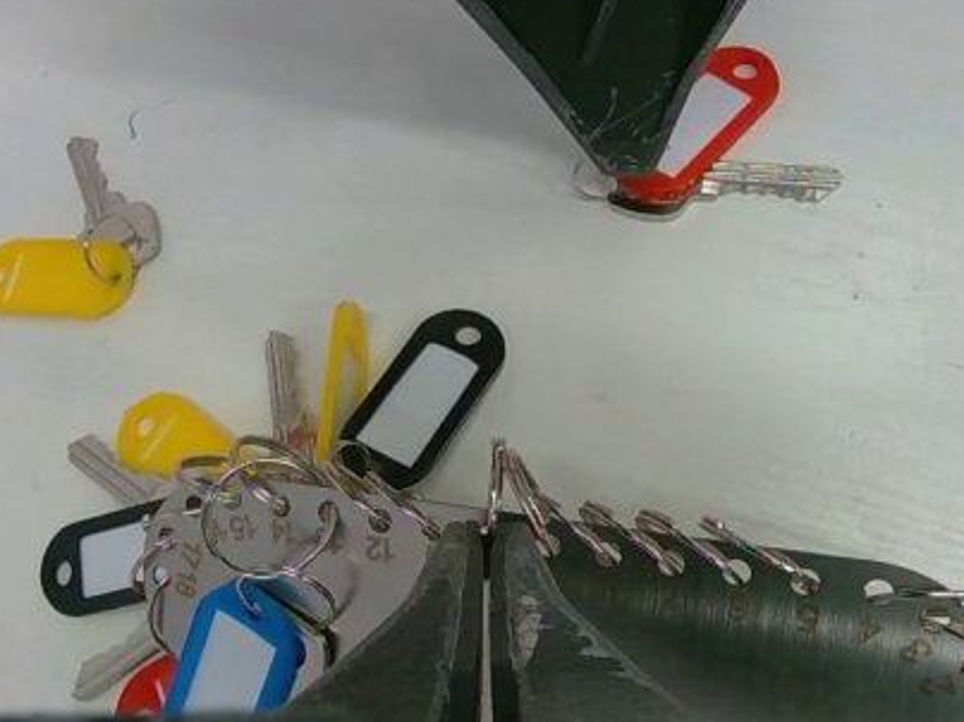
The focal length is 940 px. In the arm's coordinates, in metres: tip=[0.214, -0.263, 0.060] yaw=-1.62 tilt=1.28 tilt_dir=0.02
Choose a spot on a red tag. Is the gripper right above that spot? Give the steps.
Red tag: at (735, 89)
Going straight down, the gripper lands at: (543, 601)
Offset right in the image ≈ 0.051 m
Offset up in the image ≈ 0.120 m
Image right, in the arm's axes = (cos(yaw), sin(yaw)) = (cos(-1.62), sin(-1.62)) = (-0.049, -0.999)
Image up, in the arm's axes = (-sin(yaw), cos(yaw)) = (0.999, -0.049)
Move = offset right * image right + offset up * image up = 0.051 * (-0.049, -0.999) + 0.120 * (0.999, -0.049) = (0.117, -0.057) m
Target = tip + move = (0.214, -0.263) + (0.117, -0.057) = (0.331, -0.320) m
Length of the move = sqrt(0.117^2 + (-0.057)^2) = 0.130 m
Lined up (within 0.02 m)? 0.130 >= 0.02, so no
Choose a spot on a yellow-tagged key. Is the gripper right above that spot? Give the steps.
Yellow-tagged key: at (27, 278)
Going straight down, the gripper lands at: (543, 601)
Offset right in the image ≈ -0.134 m
Offset up in the image ≈ 0.091 m
Image right, in the arm's axes = (cos(yaw), sin(yaw)) = (cos(-1.62), sin(-1.62)) = (-0.049, -0.999)
Image up, in the arm's axes = (-sin(yaw), cos(yaw)) = (0.999, -0.049)
Move = offset right * image right + offset up * image up = -0.134 * (-0.049, -0.999) + 0.091 * (0.999, -0.049) = (0.097, 0.129) m
Target = tip + move = (0.214, -0.263) + (0.097, 0.129) = (0.311, -0.134) m
Length of the move = sqrt(0.097^2 + 0.129^2) = 0.161 m
Lined up (within 0.02 m)? 0.161 >= 0.02, so no
